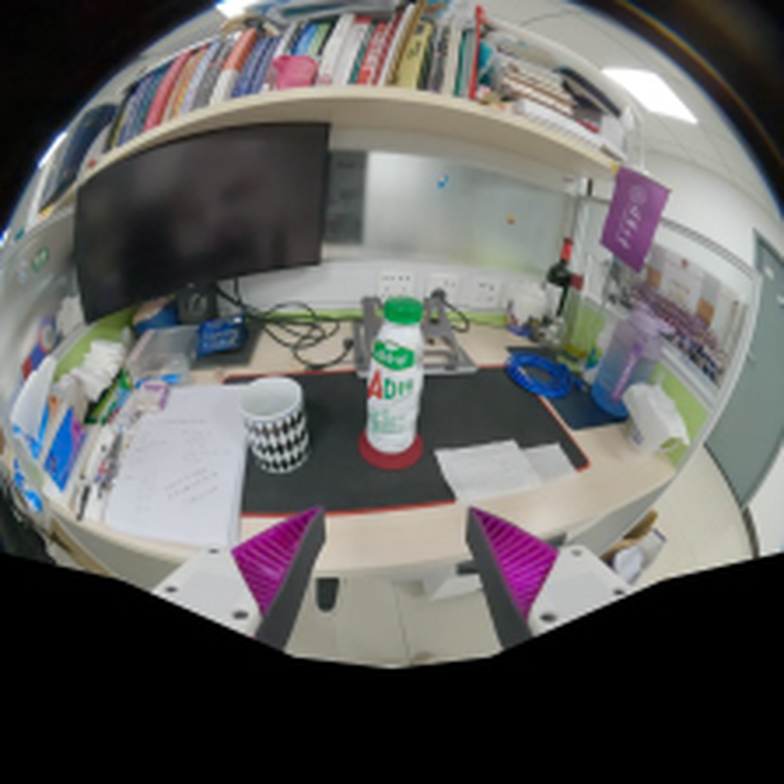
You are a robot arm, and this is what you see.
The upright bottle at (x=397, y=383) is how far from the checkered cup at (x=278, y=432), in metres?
Somewhere around 0.145 m.
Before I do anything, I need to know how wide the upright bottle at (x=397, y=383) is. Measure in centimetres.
Approximately 5.9 cm.
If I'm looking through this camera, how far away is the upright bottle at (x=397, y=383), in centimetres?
Estimated at 34.1 cm.
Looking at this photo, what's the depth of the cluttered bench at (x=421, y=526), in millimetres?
Depth: 321 mm.
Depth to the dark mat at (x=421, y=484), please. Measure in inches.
Approximately 14.5 in.
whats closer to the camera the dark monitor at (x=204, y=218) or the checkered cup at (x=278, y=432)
The checkered cup is closer to the camera.
